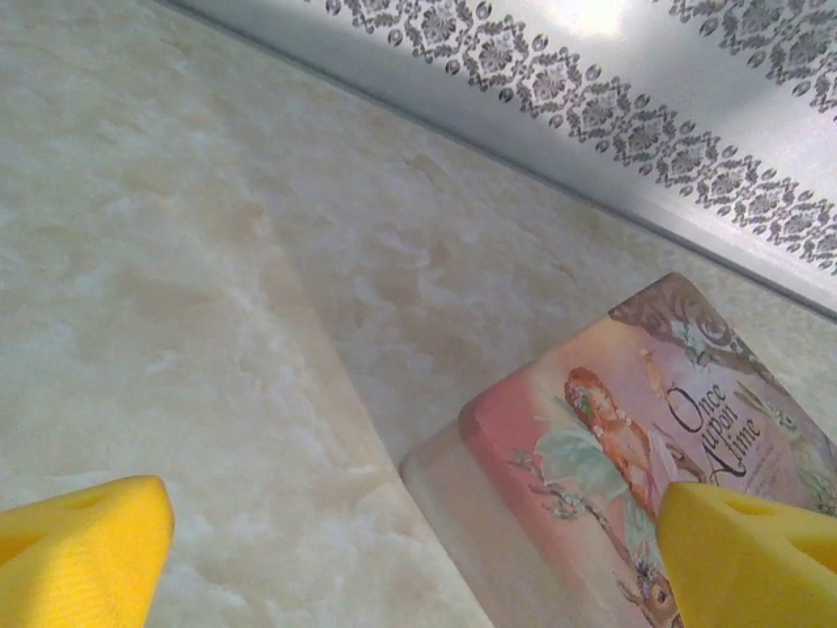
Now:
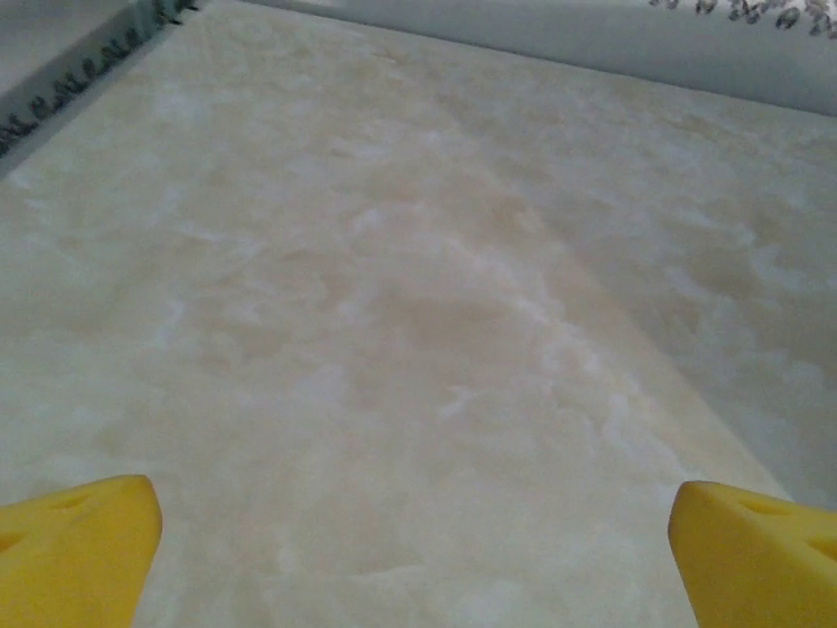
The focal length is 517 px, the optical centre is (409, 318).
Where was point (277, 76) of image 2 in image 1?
[55, 42]
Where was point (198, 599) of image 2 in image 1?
out of view
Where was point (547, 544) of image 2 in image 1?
[205, 460]
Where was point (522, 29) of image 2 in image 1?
[311, 44]
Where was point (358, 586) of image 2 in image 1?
[55, 483]
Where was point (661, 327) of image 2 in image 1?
[335, 321]
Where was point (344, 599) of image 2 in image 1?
[42, 492]
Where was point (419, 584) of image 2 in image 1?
[103, 482]
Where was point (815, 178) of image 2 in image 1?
[490, 222]
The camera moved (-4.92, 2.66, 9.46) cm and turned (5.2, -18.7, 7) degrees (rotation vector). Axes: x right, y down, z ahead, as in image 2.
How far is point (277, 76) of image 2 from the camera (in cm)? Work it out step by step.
Match in image 1: (55, 42)
Lens distortion: small
Corrected for the turn = (55, 42) rotated by (-5.2, 18.7, -7) degrees = (250, 162)
Shift in y = 162 - 76 = 86 px
Pixels from centre = 162 - 318 = -156 px
Depth = (focal length * move down - pixels from centre * move ahead) / shift = (517 * 2.66 - (-156) * 9.46) / 86 = (1375.22 - (-1475.76)) / 86 = 2850.98 / 86 = 33.2 cm
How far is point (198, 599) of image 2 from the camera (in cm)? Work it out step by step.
Match in image 1: out of view, so can't triangulate
Estimated depth: about 14.4 cm
